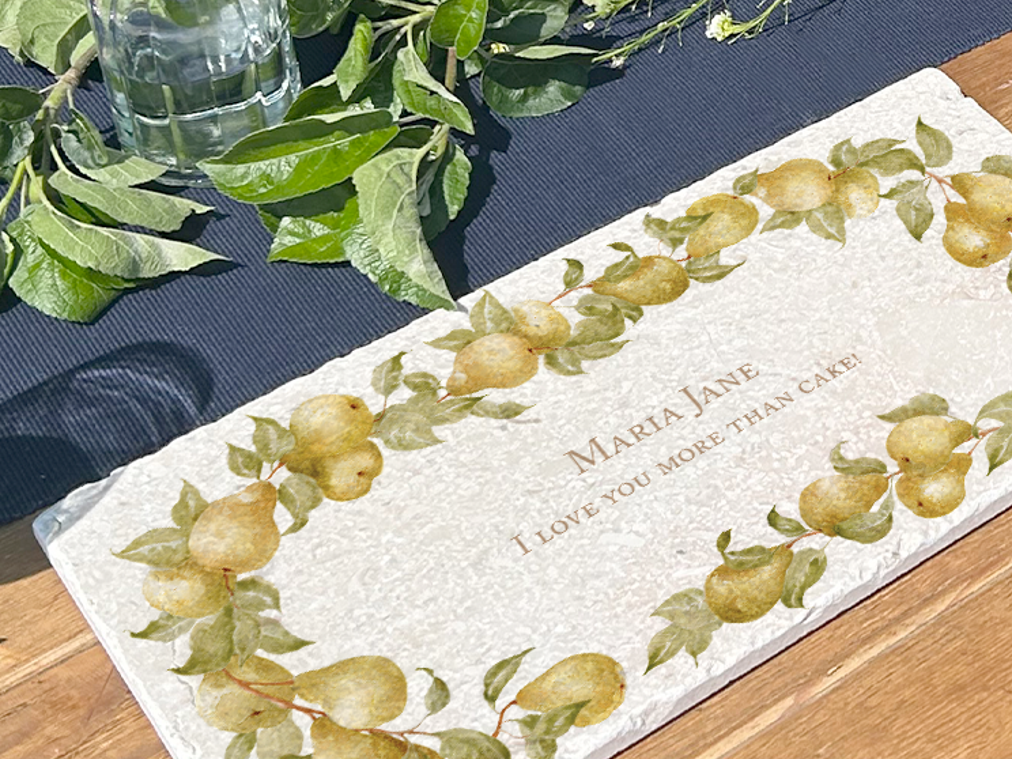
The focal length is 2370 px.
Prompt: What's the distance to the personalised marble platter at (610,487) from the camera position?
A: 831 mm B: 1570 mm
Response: A

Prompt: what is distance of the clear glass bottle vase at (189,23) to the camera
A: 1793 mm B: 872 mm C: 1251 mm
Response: B

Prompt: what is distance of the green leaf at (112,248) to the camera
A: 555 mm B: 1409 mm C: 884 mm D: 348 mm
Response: C

